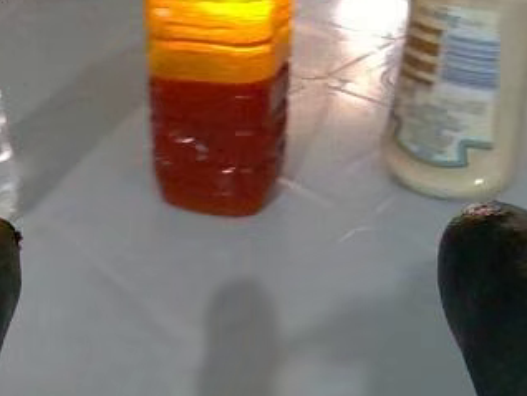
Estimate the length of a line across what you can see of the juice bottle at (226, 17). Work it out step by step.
True span ≈ 5.7 cm
Endpoints: (145, 17), (292, 17)
Span in the image = 292 - 145 = 147 px
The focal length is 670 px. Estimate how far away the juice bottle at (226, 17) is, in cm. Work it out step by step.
Depth = focal length * true span / span in the image = 670 * 5.7 / 147 = 26.0 cm
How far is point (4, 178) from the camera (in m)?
0.29
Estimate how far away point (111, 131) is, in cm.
38.1
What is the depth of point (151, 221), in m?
0.29
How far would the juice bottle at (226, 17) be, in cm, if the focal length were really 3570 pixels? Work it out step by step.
Depth = focal length * true span / span in the image = 3570 * 5.7 / 147 = 138.4 cm
